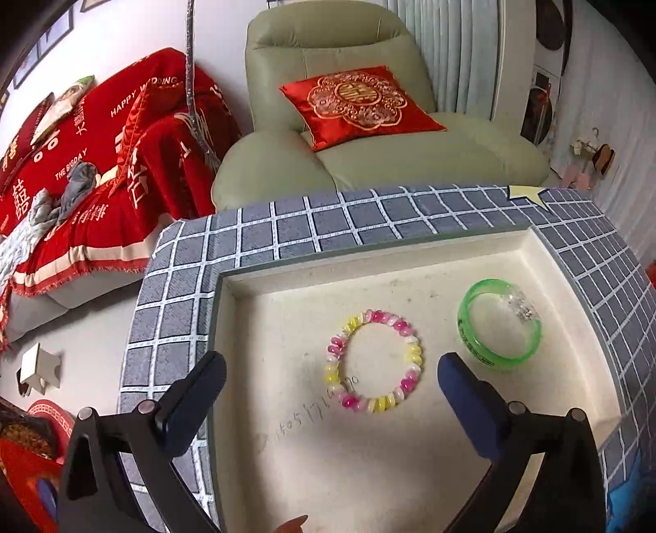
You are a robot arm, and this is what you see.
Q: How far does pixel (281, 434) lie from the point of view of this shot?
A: 13 cm
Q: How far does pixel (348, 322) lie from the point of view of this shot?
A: 18 cm
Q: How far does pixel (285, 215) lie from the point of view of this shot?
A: 27 cm
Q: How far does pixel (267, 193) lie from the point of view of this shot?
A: 43 cm
